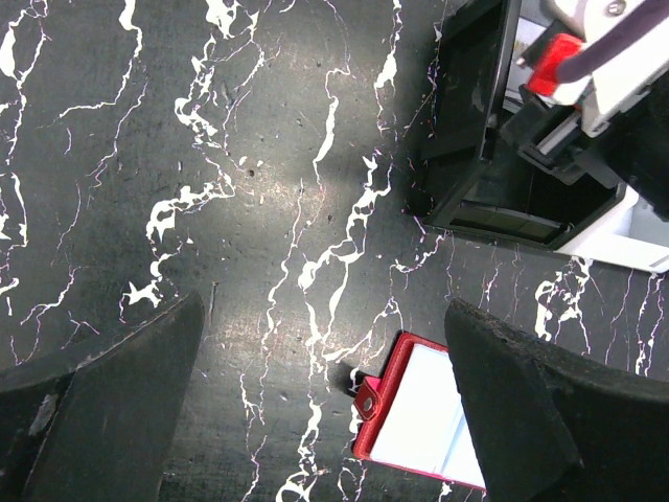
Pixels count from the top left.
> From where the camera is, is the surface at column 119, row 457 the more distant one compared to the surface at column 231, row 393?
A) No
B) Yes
A) No
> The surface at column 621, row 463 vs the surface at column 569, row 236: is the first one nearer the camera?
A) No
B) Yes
B) Yes
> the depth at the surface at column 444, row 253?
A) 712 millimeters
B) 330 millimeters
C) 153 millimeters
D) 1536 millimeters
B) 330 millimeters
